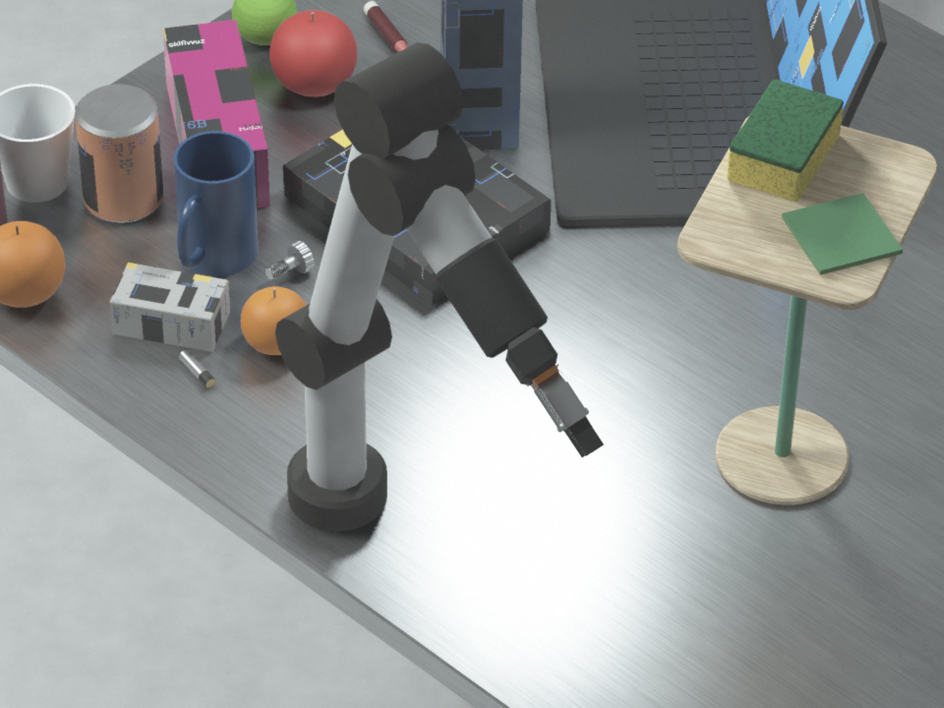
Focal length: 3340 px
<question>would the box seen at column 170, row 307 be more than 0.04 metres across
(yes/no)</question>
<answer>Yes.</answer>
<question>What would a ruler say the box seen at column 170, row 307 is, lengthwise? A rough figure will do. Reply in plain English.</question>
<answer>0.1 metres or so.</answer>
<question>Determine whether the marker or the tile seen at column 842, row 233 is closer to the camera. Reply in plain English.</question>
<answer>the tile</answer>
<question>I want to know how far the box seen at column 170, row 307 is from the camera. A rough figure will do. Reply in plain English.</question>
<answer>It's 2.9 metres away.</answer>
